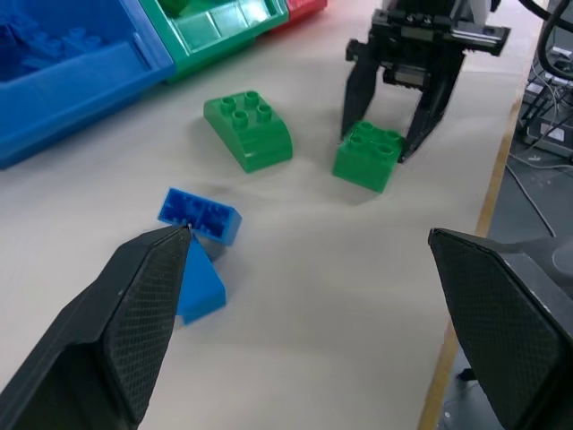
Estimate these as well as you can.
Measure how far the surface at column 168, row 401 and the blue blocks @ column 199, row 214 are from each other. 7.4 cm
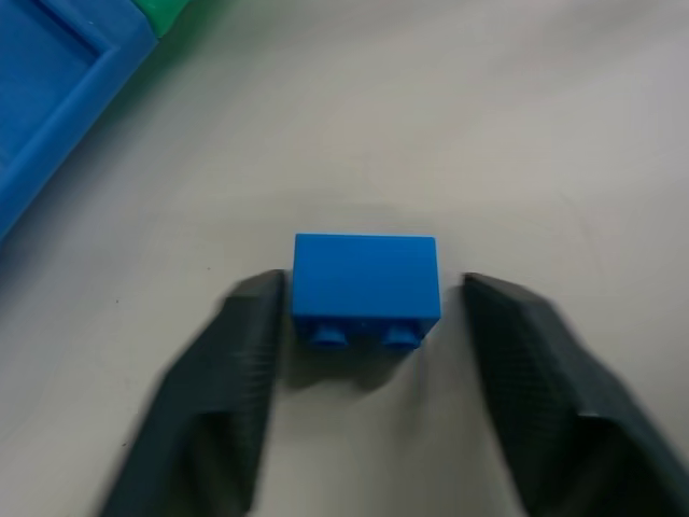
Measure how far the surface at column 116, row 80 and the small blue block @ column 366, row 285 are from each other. 8.1 cm
